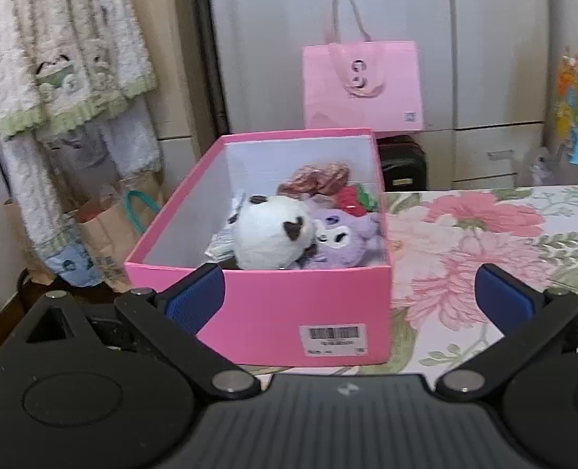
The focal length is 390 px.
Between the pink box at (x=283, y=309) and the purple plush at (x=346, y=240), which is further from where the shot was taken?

The purple plush

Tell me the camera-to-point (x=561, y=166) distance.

102.0 centimetres

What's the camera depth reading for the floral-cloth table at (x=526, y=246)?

39.9 centimetres

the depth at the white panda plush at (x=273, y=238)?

34.1 centimetres

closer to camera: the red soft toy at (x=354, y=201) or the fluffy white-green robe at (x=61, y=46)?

The red soft toy

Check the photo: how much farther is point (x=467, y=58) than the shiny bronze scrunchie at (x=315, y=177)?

54.5 centimetres

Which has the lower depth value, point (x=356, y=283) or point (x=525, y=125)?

Point (x=356, y=283)

